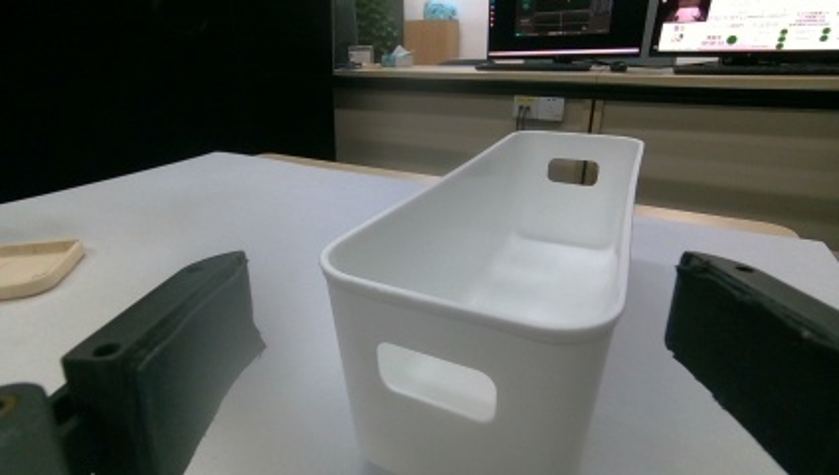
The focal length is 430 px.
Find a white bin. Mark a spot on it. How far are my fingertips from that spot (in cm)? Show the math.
Where the fingertips would meet: at (452, 261), depth ≈ 11.2 cm
White bin: at (475, 280), depth ≈ 31.1 cm
Ahead = object depth − fingertip depth = 31.1 − 11.2 = 19.9 cm
Right of the fingertips ≈ 3.2 cm
Down from the fingertips ≈ 2.5 cm
Distance = √(ahead² + right² + down²) = √(19.9² + 3.2² + 2.5²) = 20.3 cm
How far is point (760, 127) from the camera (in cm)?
125.1
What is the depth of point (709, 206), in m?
1.39
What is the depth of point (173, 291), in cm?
7.1
